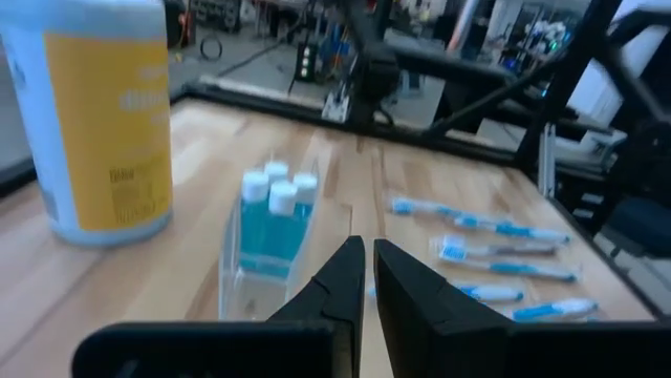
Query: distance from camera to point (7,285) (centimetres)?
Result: Depth: 26.5 centimetres.
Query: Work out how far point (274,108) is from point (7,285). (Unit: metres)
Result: 0.528 metres
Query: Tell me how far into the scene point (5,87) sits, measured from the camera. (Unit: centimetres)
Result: 247.1 centimetres, roughly.
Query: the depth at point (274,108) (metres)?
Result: The depth is 0.714 metres.
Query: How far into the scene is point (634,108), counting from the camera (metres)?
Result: About 0.687 metres.
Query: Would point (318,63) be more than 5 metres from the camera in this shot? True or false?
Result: false
